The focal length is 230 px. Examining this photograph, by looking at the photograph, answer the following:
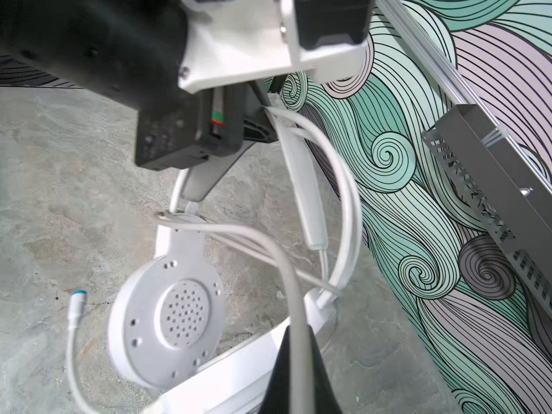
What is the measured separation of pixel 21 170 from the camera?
432mm

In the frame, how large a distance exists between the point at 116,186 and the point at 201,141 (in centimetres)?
44.6

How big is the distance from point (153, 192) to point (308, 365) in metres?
0.505

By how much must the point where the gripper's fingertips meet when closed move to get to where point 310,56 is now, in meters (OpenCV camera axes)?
(0.007, -0.111, 0.006)

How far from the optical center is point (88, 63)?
10.4 centimetres

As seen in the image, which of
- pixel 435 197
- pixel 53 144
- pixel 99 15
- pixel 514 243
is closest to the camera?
pixel 99 15

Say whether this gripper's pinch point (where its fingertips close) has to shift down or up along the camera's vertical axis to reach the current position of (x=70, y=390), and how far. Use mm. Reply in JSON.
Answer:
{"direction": "down", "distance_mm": 176}

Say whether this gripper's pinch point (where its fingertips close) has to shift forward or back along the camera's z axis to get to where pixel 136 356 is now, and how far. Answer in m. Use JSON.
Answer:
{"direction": "forward", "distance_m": 0.079}

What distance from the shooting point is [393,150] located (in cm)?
56.5

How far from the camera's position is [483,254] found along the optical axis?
456 millimetres

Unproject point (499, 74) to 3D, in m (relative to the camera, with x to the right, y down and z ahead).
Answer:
(0.394, -0.219, 0.371)

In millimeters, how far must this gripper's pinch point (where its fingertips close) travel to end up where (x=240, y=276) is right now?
410

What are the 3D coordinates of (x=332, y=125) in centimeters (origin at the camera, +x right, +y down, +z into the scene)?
(17.6, -23.4, 69.7)

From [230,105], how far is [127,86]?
4.7cm

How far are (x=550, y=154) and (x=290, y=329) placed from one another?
1.753 ft

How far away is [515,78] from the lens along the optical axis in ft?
1.165

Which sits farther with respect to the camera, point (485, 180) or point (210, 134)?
point (485, 180)

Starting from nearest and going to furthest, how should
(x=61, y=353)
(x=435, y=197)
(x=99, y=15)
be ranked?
(x=99, y=15) < (x=61, y=353) < (x=435, y=197)

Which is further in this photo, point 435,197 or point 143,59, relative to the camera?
point 435,197

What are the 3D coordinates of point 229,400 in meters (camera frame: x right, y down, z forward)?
(-0.029, 0.115, 0.152)

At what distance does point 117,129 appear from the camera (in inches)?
20.88

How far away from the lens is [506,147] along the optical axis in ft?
1.172

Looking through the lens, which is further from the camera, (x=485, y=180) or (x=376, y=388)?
(x=376, y=388)

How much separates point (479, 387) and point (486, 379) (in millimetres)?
37

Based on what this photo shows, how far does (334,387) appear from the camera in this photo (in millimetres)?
460

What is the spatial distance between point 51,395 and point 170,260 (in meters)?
0.296

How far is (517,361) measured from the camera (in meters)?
0.447
